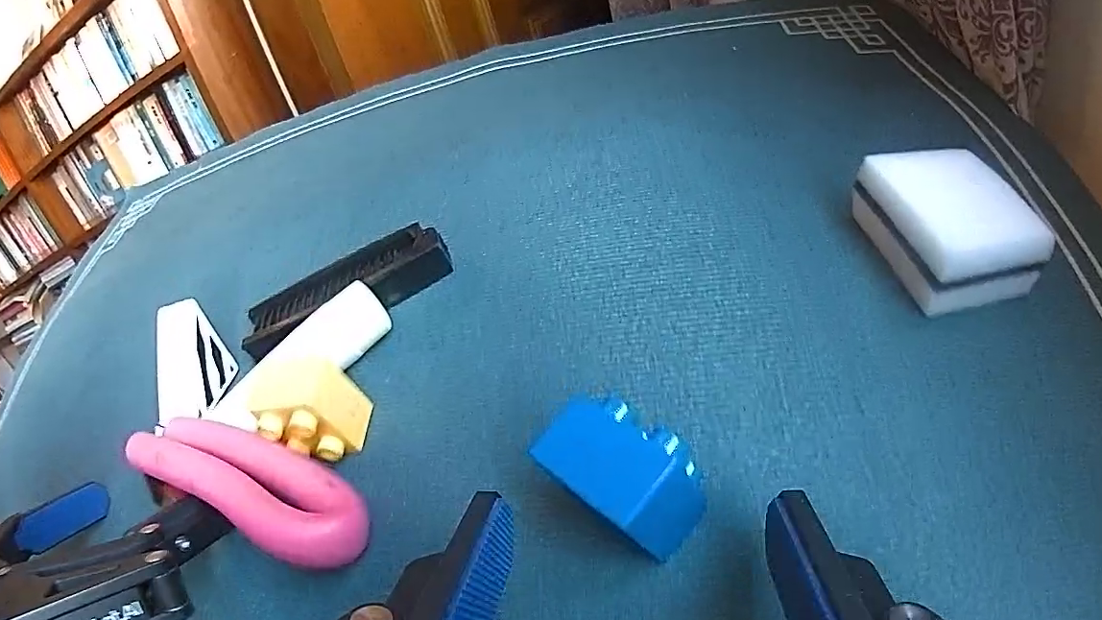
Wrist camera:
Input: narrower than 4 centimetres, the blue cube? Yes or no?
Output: yes
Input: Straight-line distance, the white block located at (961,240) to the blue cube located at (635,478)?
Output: ~11.4 centimetres
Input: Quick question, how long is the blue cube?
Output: ~4.1 centimetres
